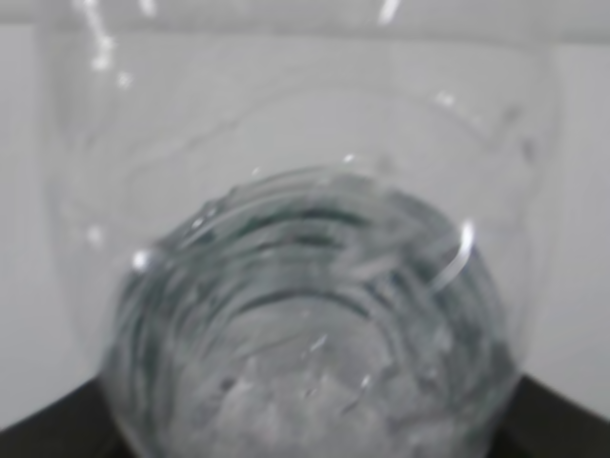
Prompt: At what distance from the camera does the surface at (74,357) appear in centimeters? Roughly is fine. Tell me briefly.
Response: Around 17 centimeters.

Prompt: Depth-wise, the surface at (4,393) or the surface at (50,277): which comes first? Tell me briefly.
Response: Should be the surface at (4,393).

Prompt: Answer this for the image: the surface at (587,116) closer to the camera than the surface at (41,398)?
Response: no

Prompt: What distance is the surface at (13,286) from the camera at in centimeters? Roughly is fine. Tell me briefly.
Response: Roughly 20 centimeters.

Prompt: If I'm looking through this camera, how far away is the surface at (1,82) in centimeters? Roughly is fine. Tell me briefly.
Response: Looks like 34 centimeters.

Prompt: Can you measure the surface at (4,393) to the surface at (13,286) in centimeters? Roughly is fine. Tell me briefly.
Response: Looks like 5 centimeters.

